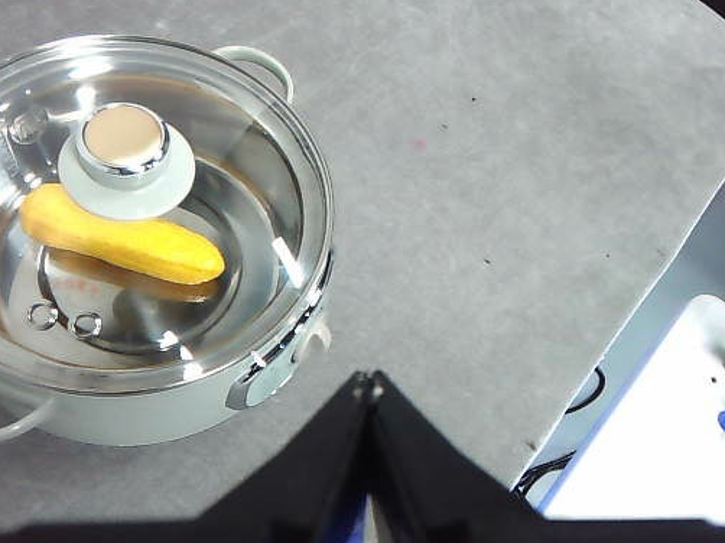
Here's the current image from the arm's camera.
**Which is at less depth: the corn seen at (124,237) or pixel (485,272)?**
The corn seen at (124,237), it seems.

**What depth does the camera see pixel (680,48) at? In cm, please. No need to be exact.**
Approximately 77 cm.

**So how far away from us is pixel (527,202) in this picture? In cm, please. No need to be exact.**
Its depth is about 63 cm.

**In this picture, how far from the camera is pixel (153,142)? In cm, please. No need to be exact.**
It's 35 cm away.

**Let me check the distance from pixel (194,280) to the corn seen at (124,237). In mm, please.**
Looks like 55 mm.

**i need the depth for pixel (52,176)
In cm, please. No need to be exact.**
That's 45 cm.

